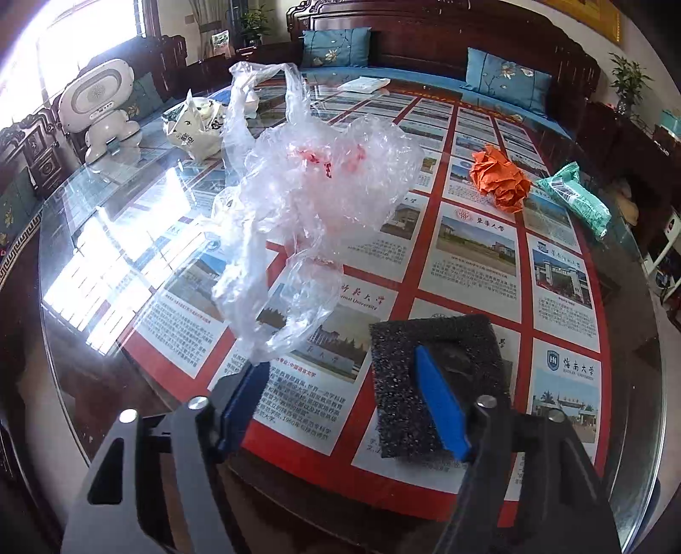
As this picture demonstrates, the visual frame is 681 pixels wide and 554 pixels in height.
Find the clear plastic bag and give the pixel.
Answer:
(307, 188)

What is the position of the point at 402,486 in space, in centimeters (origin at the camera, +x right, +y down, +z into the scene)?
(2.7, 9.1, 9.1)

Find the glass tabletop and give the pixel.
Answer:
[107,239]

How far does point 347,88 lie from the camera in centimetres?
45.9

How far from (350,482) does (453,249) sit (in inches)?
6.22

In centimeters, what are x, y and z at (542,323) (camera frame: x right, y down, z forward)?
(13.3, 2.5, 13.5)

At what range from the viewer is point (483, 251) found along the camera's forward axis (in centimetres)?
17.2

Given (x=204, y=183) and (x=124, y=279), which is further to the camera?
(x=204, y=183)

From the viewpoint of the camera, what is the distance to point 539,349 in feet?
0.408

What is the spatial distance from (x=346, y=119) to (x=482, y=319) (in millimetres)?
344

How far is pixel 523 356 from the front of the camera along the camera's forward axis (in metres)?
0.123

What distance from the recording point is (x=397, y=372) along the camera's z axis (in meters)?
0.115

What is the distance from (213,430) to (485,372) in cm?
11.8

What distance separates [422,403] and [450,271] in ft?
0.302

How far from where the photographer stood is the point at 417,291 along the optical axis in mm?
153

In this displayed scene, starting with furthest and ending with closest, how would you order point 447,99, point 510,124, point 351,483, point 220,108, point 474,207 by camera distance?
point 447,99 → point 510,124 → point 220,108 → point 474,207 → point 351,483

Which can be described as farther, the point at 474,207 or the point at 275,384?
the point at 474,207

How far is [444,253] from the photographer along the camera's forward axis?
0.559ft

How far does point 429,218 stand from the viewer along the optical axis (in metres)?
0.193
